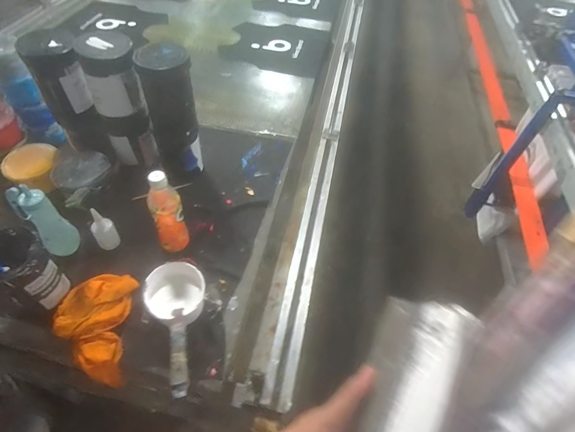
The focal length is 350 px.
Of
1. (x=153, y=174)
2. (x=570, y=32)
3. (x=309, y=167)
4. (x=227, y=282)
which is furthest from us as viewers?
(x=570, y=32)

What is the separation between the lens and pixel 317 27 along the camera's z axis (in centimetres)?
162.8

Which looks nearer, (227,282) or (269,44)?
(227,282)

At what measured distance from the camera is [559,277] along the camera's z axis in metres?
0.350

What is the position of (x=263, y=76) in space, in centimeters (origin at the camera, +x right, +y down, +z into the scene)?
(-9.3, -53.4, 132.8)

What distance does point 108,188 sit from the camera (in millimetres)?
841

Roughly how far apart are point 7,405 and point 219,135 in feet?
3.953

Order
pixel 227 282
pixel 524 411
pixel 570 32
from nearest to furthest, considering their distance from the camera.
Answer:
1. pixel 524 411
2. pixel 227 282
3. pixel 570 32

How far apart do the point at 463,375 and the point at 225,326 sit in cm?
44.1

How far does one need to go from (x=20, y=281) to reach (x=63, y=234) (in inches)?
7.71

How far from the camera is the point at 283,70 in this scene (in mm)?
1394

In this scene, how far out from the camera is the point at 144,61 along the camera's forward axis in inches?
27.56

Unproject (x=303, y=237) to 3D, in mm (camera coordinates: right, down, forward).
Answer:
(35, 50, 805)

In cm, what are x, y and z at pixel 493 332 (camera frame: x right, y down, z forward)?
(21.1, 12.0, 36.6)

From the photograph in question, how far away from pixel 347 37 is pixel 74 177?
1.200 m

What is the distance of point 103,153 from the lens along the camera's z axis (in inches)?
32.67

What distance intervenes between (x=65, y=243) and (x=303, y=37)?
1.299 meters

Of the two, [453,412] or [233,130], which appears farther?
[233,130]

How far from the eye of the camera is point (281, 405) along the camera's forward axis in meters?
0.592

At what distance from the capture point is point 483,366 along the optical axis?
364 millimetres

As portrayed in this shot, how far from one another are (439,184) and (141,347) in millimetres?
2016

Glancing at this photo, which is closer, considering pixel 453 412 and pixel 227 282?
pixel 453 412

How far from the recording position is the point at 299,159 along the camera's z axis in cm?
101.2
